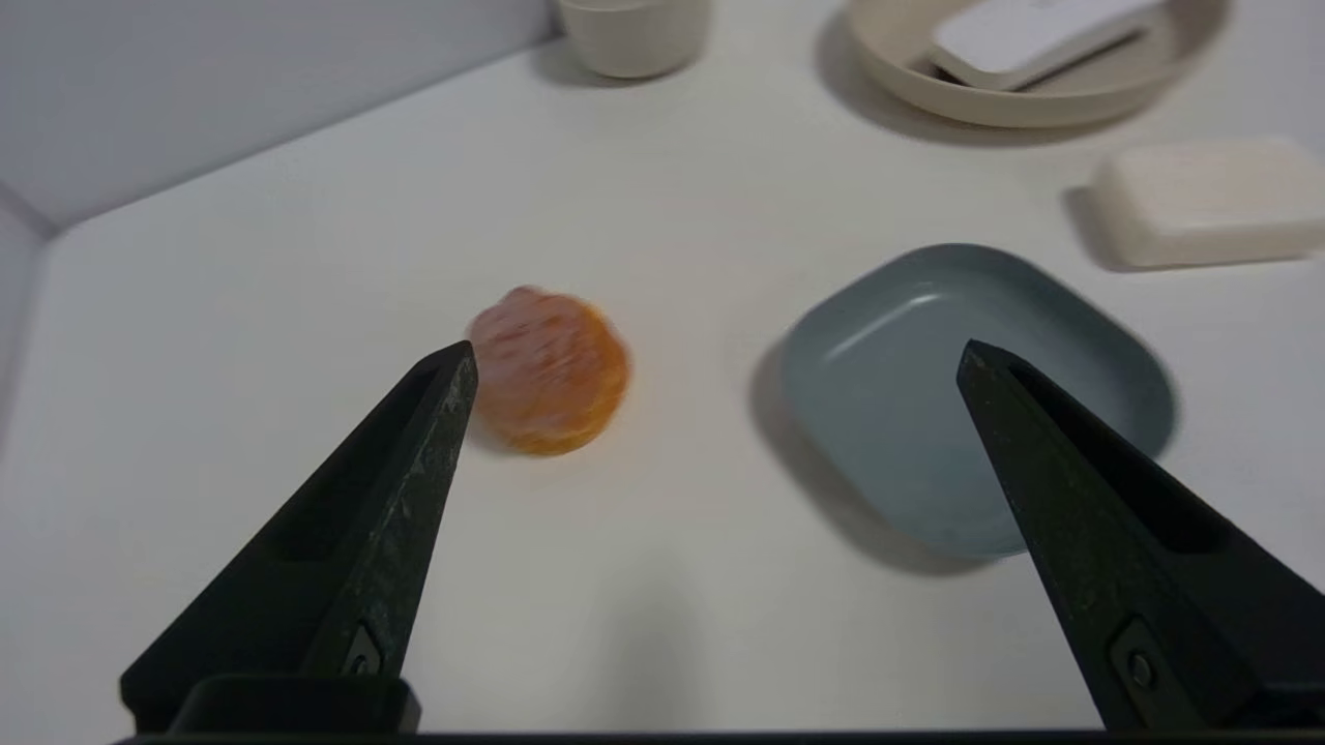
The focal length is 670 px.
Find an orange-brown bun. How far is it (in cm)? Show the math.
Pixel: (550, 374)
Edges: (543, 290), (560, 455)
Apparent size = √((560 − 543)² + (455 − 290)²) = 166 px
Actual size ≈ 7.4 cm
Depth = focal length × actual size ÷ apparent size = 670 × 7.4 ÷ 166 = 29.9 cm
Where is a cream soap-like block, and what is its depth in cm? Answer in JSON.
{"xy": [1207, 202], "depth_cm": 29.6}
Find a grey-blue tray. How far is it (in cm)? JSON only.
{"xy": [911, 393], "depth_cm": 29.1}
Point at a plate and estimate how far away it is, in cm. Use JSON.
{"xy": [1036, 102], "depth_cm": 34.8}
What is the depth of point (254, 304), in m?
0.40
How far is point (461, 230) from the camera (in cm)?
40.1
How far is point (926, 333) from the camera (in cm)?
30.4
